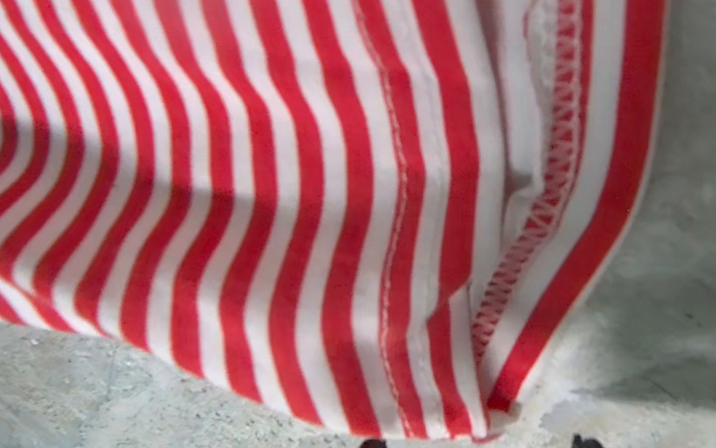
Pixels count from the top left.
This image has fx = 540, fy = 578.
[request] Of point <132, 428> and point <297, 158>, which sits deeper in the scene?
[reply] Point <132, 428>.
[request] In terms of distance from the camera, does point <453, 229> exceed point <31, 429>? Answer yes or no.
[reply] No.
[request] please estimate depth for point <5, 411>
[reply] Roughly 24.9 cm.
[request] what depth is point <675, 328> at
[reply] Roughly 8.4 cm.
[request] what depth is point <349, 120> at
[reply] Roughly 9.0 cm.
